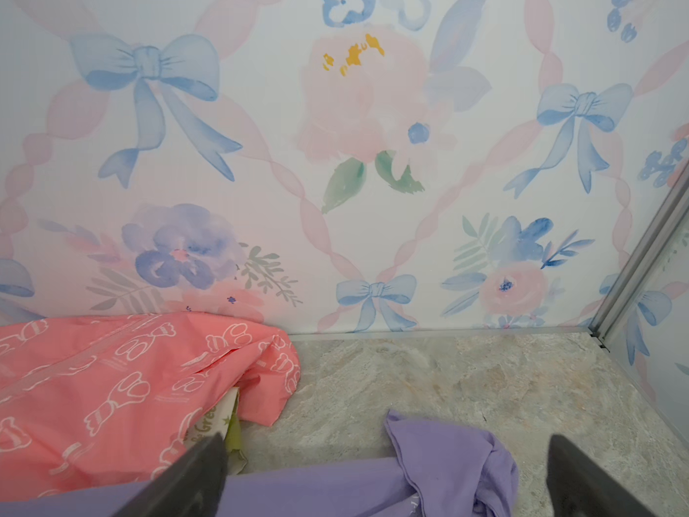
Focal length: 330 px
The surface at <527, 117> lies at roughly 44.2 cm from the camera.
Looking through the camera, the surface at <93, 278> is about 52.8 cm away.
In terms of distance to the camera, between the surface at <449, 11> and the surface at <196, 250> the larger belongs to the surface at <196, 250>.
